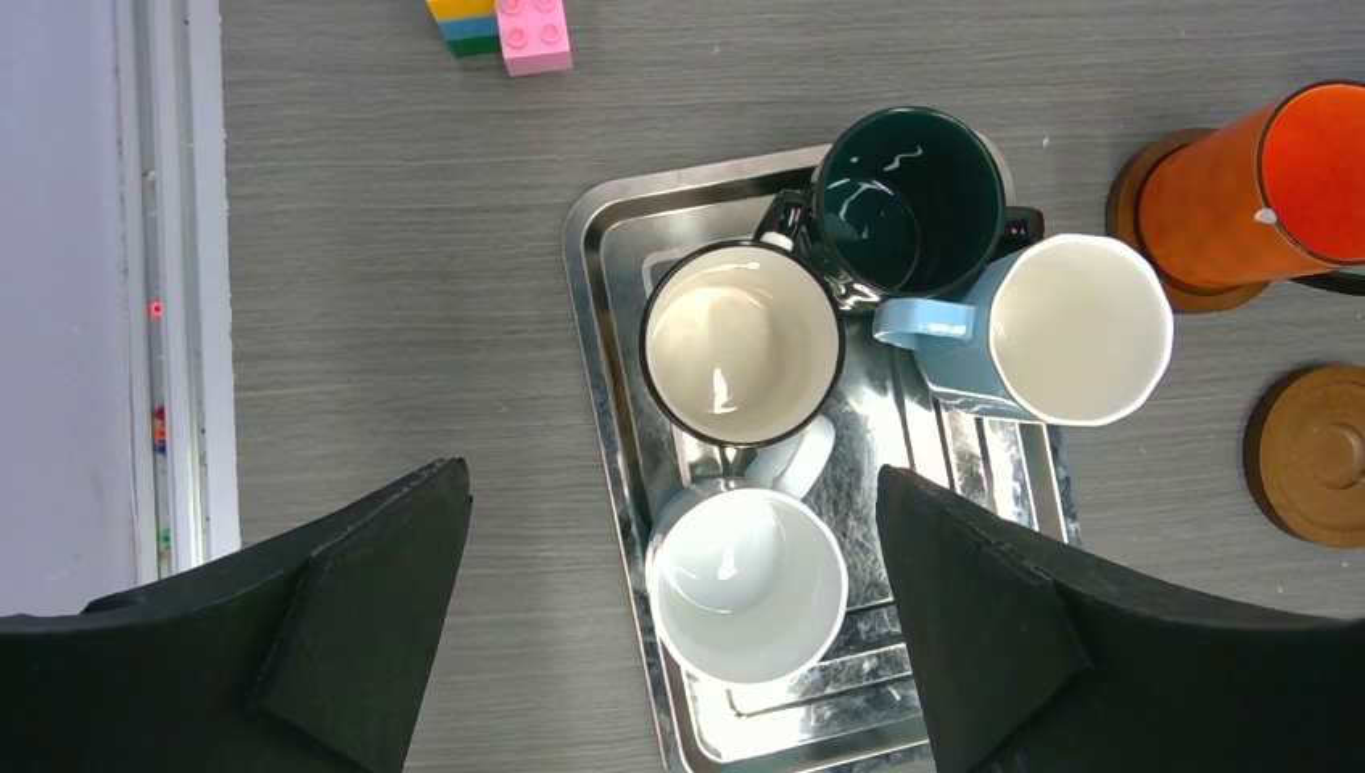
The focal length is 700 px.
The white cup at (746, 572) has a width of 8.5 centimeters.
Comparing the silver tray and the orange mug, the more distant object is the silver tray.
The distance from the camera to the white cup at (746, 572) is 33.3 centimeters.
